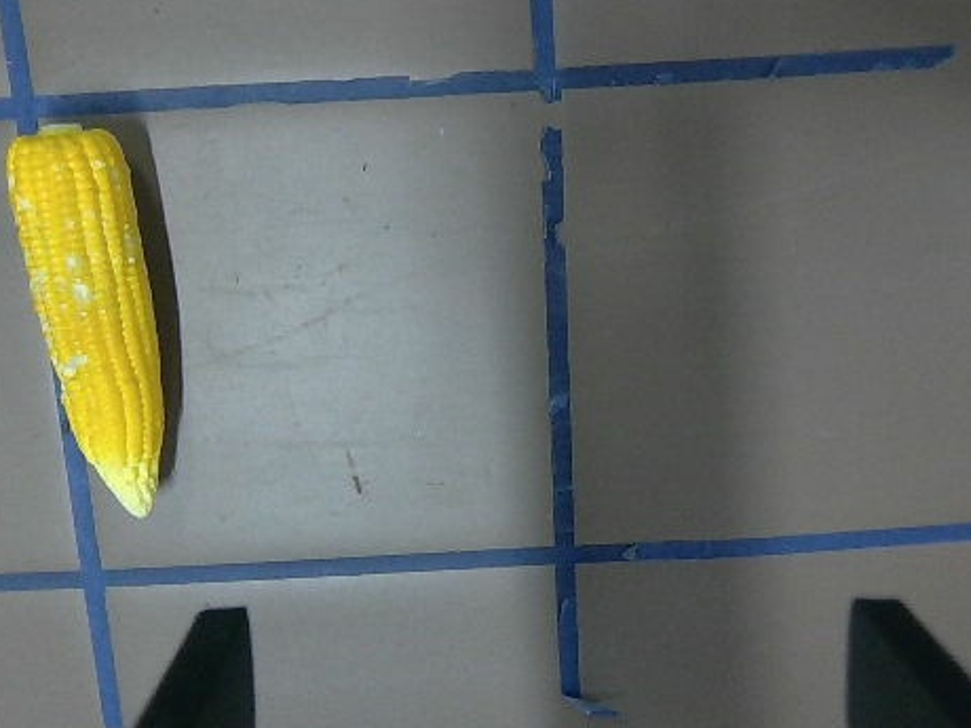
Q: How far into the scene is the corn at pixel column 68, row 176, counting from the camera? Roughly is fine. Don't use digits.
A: Forty-one centimetres.
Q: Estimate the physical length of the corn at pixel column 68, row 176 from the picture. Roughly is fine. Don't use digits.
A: Eighteen centimetres.
